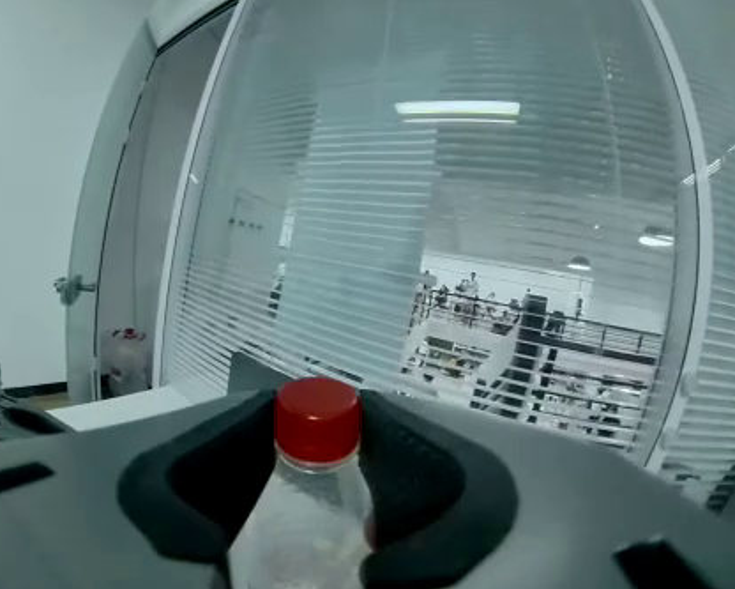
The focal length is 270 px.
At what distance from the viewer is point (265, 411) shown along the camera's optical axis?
0.293ft

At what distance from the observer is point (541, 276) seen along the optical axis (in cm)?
42.9

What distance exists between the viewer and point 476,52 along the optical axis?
0.42m

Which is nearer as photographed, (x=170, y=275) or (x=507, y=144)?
(x=507, y=144)

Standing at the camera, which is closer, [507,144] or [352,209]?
[507,144]

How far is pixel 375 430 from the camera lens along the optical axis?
93 mm

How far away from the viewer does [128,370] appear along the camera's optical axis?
1.39 m

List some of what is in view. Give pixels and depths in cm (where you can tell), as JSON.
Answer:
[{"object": "red cap", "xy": [318, 421], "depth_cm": 8.9}, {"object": "clear plastic bottle", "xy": [306, 561]}]

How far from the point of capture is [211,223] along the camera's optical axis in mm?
687

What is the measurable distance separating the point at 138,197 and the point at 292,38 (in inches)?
63.67

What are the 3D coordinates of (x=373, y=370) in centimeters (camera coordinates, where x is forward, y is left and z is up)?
(55.1, -1.5, -15.7)

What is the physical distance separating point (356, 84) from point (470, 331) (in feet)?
1.93

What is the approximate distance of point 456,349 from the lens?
1.610 ft

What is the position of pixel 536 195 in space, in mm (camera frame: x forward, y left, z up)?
(418, -299, 161)

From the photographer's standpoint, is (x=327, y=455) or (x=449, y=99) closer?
(x=327, y=455)

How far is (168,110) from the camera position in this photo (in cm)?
136.4

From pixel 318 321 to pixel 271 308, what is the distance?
0.14m

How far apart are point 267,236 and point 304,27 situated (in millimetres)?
648
